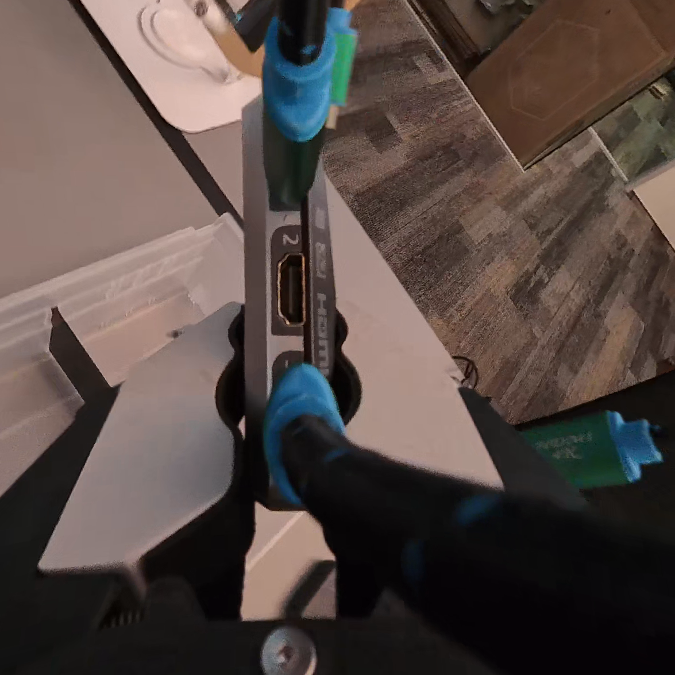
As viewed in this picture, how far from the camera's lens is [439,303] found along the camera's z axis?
5.957ft

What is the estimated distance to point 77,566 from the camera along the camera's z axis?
0.197ft

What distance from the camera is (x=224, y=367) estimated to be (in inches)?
3.88

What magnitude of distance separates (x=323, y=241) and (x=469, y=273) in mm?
1987

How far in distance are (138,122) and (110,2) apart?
5.94 inches

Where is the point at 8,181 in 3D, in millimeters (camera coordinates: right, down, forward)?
(-275, -130, 360)

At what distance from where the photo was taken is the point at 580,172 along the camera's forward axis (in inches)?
121.24

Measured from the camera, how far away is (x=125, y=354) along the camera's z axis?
0.37 m

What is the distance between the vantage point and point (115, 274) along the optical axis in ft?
0.98

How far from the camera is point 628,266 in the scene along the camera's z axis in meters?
3.00

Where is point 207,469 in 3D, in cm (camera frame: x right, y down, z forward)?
(-2.2, 2.2, 7.5)

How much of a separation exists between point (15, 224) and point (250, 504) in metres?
0.39

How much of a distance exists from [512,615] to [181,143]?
1.711ft

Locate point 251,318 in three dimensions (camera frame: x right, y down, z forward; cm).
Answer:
(-1.9, -0.4, 9.6)

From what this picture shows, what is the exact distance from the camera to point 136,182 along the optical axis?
0.43 metres

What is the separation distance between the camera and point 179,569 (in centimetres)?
6.5
